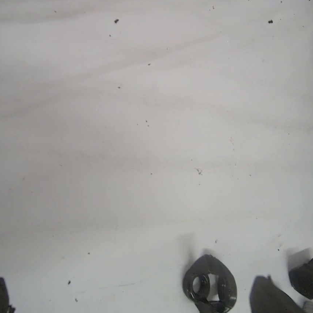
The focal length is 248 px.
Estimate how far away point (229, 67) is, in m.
0.238
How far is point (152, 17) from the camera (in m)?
0.205
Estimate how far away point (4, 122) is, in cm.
13.9
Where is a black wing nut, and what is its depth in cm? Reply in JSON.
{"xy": [209, 292], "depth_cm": 17.8}
